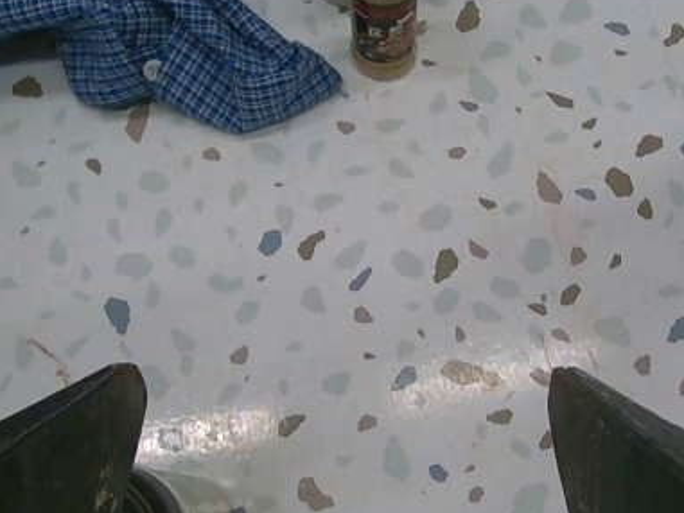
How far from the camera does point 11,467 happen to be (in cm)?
9.5

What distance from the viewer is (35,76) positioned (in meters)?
0.434

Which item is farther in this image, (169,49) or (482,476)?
(169,49)

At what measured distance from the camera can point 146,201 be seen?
400 mm

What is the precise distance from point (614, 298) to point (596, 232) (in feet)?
0.126

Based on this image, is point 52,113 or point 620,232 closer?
point 620,232

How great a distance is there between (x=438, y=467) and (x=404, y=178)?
0.518 ft

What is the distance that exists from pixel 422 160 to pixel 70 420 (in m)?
0.309

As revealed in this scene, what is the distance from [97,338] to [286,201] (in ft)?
0.405

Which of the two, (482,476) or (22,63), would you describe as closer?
(482,476)

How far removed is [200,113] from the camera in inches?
15.86

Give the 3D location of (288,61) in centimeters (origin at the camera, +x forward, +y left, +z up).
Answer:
(38.8, 2.9, 10.7)

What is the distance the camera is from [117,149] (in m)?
0.412

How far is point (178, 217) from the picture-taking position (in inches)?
15.54

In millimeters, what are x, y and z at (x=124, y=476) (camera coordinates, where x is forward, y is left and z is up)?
(139, 42, -43)

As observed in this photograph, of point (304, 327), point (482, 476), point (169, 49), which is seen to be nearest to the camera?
point (482, 476)

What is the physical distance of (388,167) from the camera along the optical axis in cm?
39.8

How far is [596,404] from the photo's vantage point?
11.5 centimetres

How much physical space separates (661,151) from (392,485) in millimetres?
240

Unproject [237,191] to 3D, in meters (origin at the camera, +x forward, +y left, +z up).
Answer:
(0.398, 0.058, 0.037)

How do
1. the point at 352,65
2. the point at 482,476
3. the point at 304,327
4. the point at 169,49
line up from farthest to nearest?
the point at 352,65
the point at 169,49
the point at 304,327
the point at 482,476

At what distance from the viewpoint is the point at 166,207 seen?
39.8 cm

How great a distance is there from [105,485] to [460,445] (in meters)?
0.243
